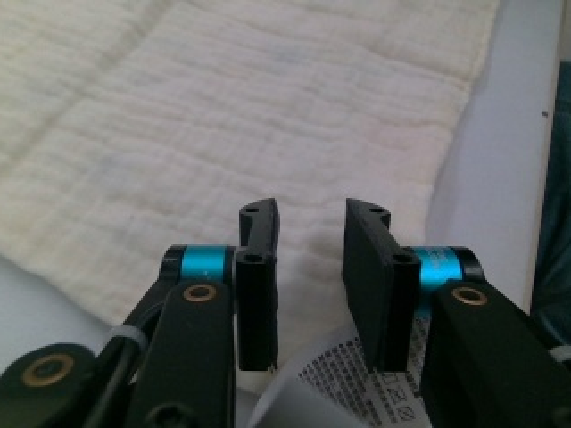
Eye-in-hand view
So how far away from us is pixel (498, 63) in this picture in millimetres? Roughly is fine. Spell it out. One hundred eighty millimetres.
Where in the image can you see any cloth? (252, 116)
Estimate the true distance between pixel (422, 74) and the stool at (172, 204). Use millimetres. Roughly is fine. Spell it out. Not in the image.
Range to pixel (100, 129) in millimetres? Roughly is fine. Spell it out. One hundred forty-four millimetres.
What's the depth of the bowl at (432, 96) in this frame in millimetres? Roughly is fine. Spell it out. Not in the image.
